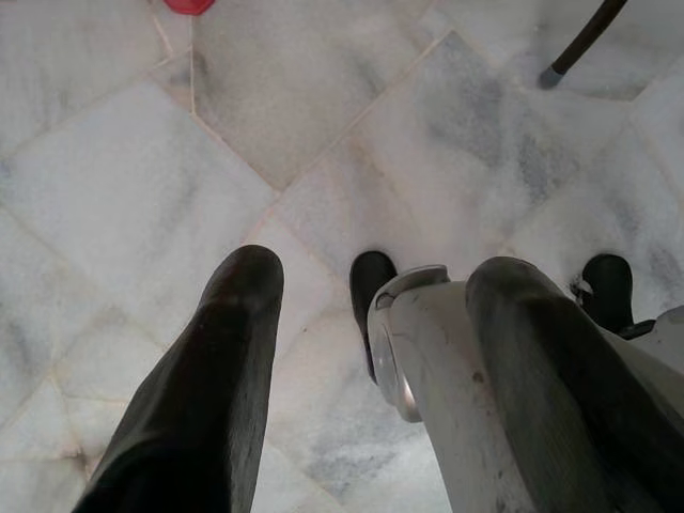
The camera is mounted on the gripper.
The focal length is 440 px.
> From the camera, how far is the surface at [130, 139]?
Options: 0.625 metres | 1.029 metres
0.625 metres
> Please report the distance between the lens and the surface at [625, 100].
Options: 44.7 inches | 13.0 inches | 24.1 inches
24.1 inches
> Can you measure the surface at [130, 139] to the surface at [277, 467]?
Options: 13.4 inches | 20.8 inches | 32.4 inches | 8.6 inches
20.8 inches
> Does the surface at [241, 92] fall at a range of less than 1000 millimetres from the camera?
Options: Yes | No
Yes
